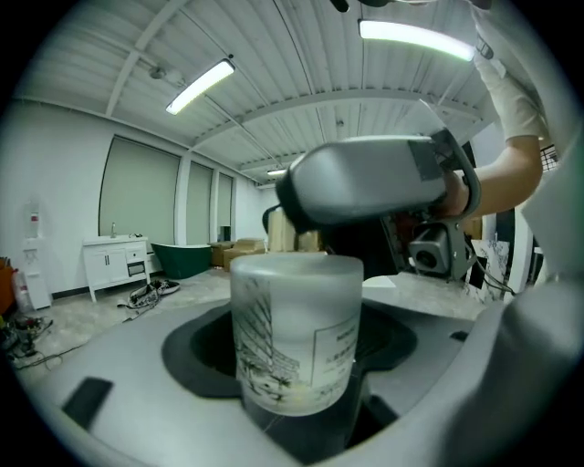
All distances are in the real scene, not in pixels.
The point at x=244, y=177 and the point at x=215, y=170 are 1.07 m apart.
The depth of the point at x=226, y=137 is 2.24 m.
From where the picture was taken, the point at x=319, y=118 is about 1.81 m away.
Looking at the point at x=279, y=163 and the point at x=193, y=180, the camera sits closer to the point at x=193, y=180.
